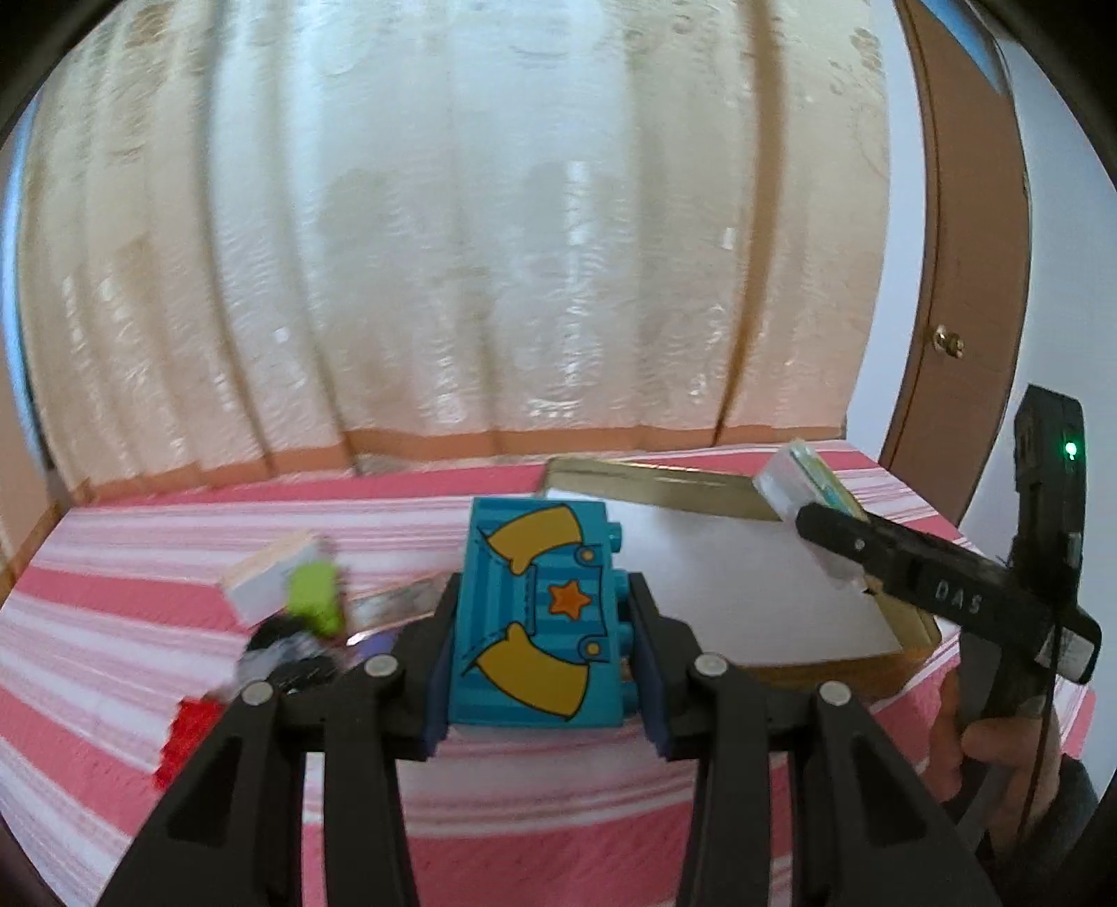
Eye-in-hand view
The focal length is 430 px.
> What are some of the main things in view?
Gripper, toy blocks, tray, striped cloth, curtain, door, hand
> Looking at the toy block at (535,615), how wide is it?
roughly 0.038 m
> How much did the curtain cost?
Can't tell from the photo
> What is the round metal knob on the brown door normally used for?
Opening and closing the door
